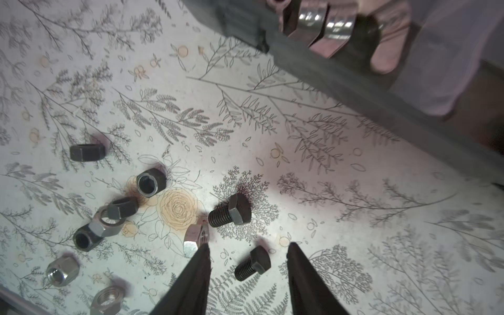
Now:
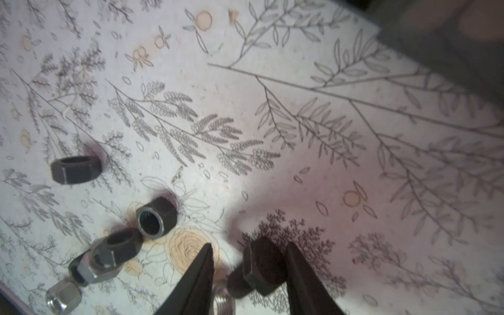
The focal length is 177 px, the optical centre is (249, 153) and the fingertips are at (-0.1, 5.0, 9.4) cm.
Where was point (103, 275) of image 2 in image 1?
[110, 228]
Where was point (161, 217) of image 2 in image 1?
[156, 179]
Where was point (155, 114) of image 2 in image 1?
[150, 110]
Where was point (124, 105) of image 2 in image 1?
[126, 105]
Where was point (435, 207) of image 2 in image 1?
[316, 152]
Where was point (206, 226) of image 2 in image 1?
[187, 186]
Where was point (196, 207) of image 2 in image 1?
[180, 172]
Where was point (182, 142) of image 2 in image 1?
[169, 128]
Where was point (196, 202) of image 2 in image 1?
[180, 169]
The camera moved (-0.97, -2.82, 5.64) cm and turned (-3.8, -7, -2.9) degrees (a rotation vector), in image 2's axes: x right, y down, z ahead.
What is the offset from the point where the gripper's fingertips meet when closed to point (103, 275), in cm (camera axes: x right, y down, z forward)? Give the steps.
Match in image 1: (110, 228)
Lens distortion: small
With the camera's turn undone = (110, 228) rotated by (3.8, 7, 2.9) degrees = (142, 203)
Shift in y = 203 - 275 = -72 px
Pixels from centre = 203 - 153 = 50 px
Depth = (focal length * move down - pixels from centre * move ahead) / shift = (177 * (-2.82) - 50 * 5.64) / (-72) = (-499.14 - 282) / (-72) = -781.14 / (-72) = 10.8 cm
Right of the camera ~ -8.9 cm
Down from the camera ~ 7.0 cm
From the fingertips = (right, down, depth) - fingertips = (-8.9, 7.0, 10.8) - (-0.1, 5.0, 9.4) = (-8.8, 2.0, 1.4) cm
Would closing now pinch that exact spot? no
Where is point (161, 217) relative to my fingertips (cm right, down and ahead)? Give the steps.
Match in image 1: (156, 179)
Lens distortion: small
With the camera's turn undone = (156, 179) rotated by (3.8, 7, 2.9) degrees = (182, 162)
Shift in y = 162 - 217 = -55 px
Pixels from centre = 162 - 153 = 9 px
Depth = (focal length * move down - pixels from centre * move ahead) / shift = (177 * (-2.82) - 9 * 5.64) / (-55) = (-499.14 - 50.76) / (-55) = -549.9 / (-55) = 10.0 cm
Right of the camera ~ -5.0 cm
Down from the camera ~ 3.4 cm
From the fingertips = (right, down, depth) - fingertips = (-5.0, 3.4, 10.0) - (-0.1, 5.0, 9.4) = (-4.9, -1.6, 0.6) cm
Would closing now pinch that exact spot? maybe
